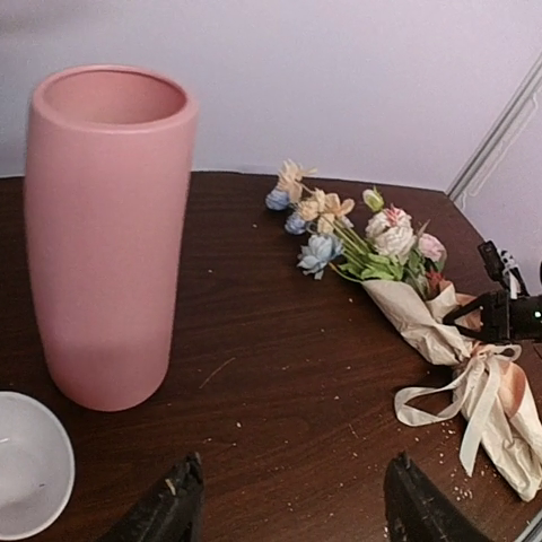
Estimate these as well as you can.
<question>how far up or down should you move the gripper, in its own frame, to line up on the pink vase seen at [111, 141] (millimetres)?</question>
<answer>The gripper's vertical error to the pink vase seen at [111, 141], expressed in its own frame, is 81 mm up.</answer>
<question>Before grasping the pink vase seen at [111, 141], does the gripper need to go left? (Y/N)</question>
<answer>Y</answer>
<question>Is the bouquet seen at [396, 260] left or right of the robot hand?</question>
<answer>To bring the tool in line with the bouquet seen at [396, 260], nudge it right.</answer>
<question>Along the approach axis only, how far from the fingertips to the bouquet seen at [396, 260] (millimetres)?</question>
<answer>The remaining forward travel before the fingers are even with the bouquet seen at [396, 260] is 416 mm.</answer>
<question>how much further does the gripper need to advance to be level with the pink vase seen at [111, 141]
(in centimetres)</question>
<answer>Projected onto the approach axis, the distance from the fingertips to the pink vase seen at [111, 141] comes to 8.6 cm.</answer>
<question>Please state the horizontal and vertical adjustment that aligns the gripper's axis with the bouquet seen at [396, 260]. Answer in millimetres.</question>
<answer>The sideways and vertical offset from the gripper's axis to the bouquet seen at [396, 260] is 139 mm right and 101 mm down.</answer>
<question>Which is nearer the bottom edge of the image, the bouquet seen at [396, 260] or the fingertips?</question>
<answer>The fingertips are closer to the bottom edge than the bouquet seen at [396, 260].</answer>
